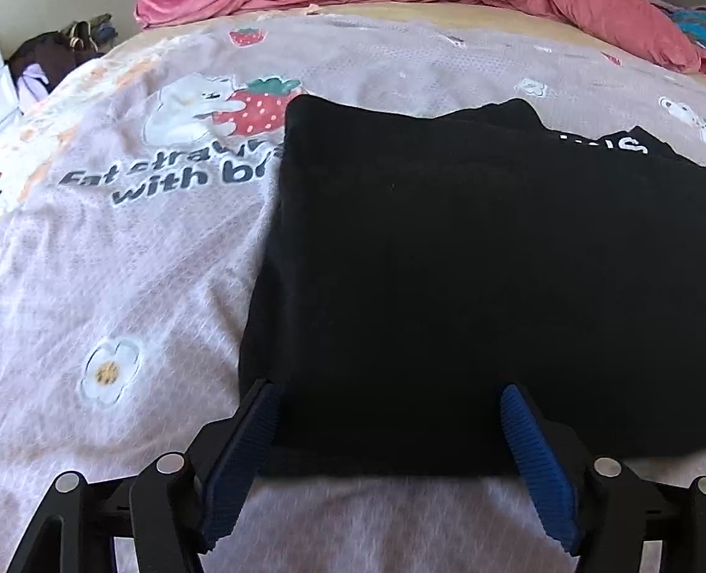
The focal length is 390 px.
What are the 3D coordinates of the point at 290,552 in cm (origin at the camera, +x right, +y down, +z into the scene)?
(-2.0, 7.8, 9.4)

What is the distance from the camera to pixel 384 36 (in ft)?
1.368

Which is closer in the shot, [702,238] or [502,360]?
[502,360]

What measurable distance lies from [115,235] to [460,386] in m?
0.201

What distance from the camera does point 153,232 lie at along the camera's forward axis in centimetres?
19.3

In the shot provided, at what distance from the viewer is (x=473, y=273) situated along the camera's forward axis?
143 mm

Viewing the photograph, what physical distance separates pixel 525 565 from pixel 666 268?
149 millimetres

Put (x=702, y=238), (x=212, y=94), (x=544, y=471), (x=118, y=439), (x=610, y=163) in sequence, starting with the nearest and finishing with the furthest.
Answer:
(x=544, y=471) < (x=118, y=439) < (x=702, y=238) < (x=610, y=163) < (x=212, y=94)

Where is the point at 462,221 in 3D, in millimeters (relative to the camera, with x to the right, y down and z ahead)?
(46, -28, 159)

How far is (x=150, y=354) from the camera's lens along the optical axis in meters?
0.139

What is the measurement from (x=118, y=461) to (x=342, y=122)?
0.201m

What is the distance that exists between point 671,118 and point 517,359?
442 millimetres

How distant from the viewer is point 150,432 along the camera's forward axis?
11.5 centimetres

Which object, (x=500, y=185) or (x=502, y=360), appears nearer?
(x=502, y=360)

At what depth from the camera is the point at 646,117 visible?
0.989ft

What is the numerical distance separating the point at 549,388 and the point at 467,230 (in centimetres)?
7.3

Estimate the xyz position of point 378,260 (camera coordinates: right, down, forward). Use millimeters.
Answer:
(10, -10, 148)

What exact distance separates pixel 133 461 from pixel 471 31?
67.2 cm

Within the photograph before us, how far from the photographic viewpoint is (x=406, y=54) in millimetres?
364

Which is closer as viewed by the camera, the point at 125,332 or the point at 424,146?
the point at 125,332

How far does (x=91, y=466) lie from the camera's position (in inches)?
4.00

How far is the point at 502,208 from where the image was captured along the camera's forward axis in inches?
6.44

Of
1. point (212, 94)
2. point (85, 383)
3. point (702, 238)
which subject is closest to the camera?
point (85, 383)
